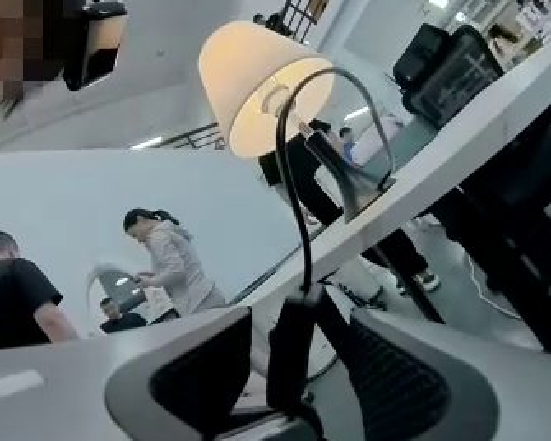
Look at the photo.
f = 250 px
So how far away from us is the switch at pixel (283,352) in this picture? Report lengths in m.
0.11
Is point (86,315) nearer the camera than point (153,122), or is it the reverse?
point (86,315)
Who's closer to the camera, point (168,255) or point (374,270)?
point (168,255)
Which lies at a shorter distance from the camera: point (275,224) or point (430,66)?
point (430,66)
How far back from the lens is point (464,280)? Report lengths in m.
1.14
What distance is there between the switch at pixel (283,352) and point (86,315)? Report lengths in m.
2.23
